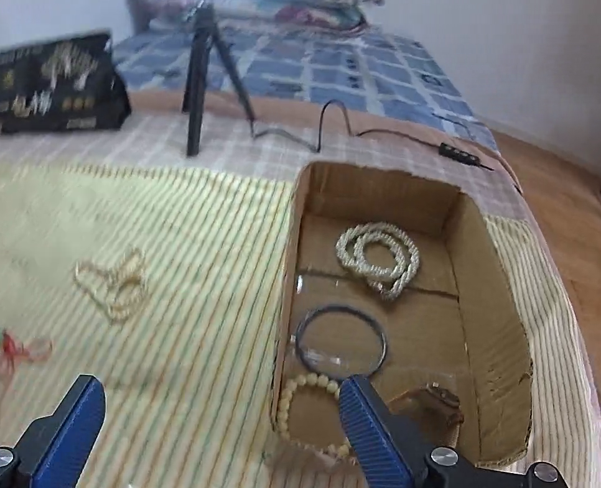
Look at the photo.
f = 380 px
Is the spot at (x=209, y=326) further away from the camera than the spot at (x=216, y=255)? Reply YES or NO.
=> NO
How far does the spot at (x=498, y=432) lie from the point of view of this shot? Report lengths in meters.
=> Maybe 0.216 meters.
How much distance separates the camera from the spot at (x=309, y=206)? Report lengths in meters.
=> The camera is 0.375 meters from the spot at (x=309, y=206).
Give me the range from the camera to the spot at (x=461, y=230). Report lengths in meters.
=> 0.351 meters.
